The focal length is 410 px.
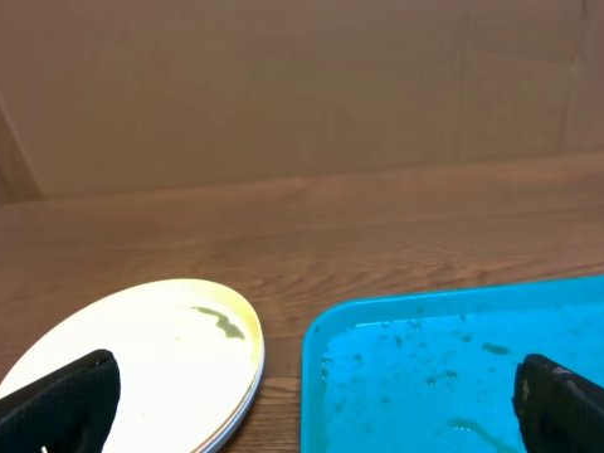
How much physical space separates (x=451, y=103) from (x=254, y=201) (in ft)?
1.004

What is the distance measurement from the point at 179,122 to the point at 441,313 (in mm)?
461

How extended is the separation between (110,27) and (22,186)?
313 mm

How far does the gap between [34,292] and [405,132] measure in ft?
1.654

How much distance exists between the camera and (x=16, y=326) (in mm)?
399

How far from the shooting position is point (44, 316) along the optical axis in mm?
407

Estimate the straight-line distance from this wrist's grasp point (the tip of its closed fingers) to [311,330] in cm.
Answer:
22.4

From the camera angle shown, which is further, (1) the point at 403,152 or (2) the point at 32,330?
(1) the point at 403,152

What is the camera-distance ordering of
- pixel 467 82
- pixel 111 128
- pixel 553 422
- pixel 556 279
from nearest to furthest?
1. pixel 553 422
2. pixel 556 279
3. pixel 467 82
4. pixel 111 128

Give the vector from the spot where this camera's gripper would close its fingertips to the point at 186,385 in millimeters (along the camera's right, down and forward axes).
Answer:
(-87, 83, 206)

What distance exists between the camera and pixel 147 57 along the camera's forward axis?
564 mm

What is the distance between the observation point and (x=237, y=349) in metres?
0.316

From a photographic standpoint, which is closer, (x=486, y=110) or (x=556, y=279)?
(x=556, y=279)

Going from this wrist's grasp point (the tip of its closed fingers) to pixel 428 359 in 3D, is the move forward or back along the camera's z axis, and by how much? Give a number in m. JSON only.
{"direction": "forward", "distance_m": 0.199}

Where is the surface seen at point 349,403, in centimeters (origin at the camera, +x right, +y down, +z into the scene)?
(3.2, 11.9, 27.2)

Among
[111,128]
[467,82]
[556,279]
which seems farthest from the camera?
[111,128]

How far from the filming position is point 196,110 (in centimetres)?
59.4

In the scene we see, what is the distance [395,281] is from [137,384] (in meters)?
0.234

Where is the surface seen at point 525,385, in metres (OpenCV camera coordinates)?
(0.050, 0.036, 0.089)

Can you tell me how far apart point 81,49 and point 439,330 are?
0.578 metres

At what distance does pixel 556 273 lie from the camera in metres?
0.361

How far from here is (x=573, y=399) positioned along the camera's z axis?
73 millimetres

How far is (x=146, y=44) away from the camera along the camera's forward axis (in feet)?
1.825

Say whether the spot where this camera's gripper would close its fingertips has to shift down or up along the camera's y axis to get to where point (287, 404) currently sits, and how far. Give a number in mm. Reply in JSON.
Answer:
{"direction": "down", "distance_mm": 89}

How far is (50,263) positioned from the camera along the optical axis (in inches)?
19.49

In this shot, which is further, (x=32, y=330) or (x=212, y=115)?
(x=212, y=115)

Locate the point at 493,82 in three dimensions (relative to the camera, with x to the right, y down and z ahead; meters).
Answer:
(0.262, -0.196, 0.544)
